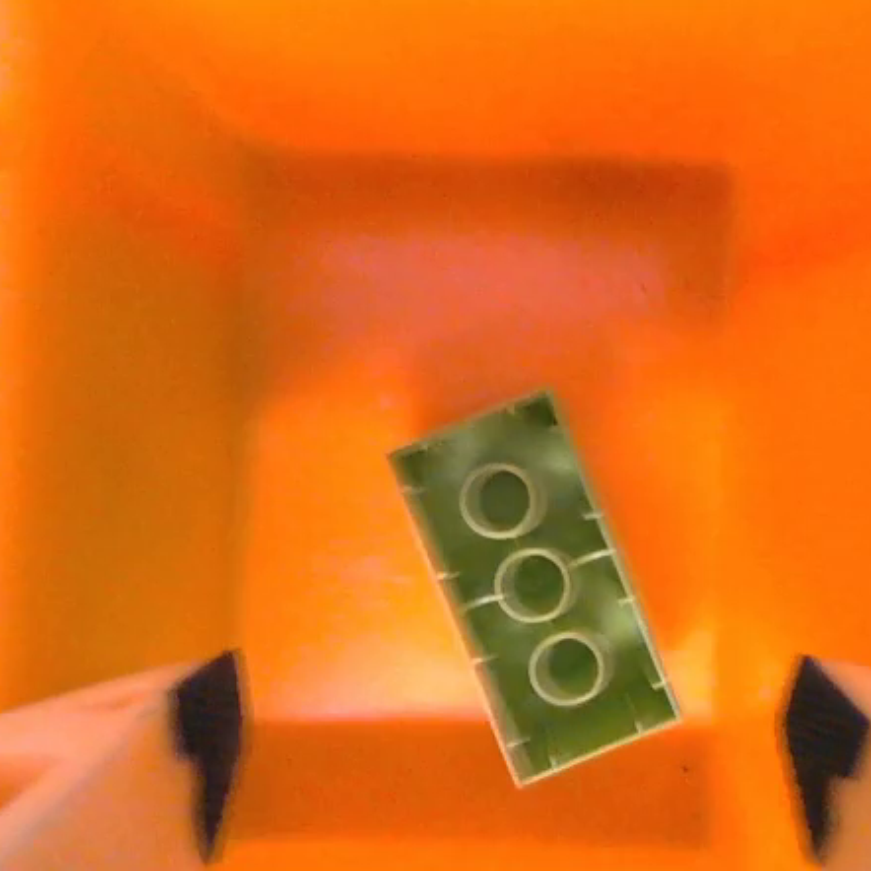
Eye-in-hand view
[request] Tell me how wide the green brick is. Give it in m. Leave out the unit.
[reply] 0.029
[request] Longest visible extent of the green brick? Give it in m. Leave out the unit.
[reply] 0.060
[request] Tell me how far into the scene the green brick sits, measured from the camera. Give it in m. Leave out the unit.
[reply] 0.130
